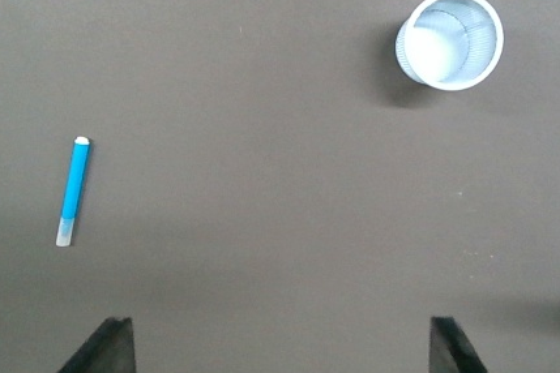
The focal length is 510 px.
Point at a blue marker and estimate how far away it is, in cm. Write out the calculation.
Pixel: (82, 142)
Opposite edges: (63, 245), (83, 137)
Size in the image = √((83 − 63)² + (245 − 137)²) = 110 px
True size ≈ 13.5 cm
Depth = focal length × true size ÷ size in the image = 510 × 13.5 ÷ 110 = 62.6 cm
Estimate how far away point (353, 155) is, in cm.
57.5
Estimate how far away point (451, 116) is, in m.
0.565
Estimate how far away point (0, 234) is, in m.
0.603
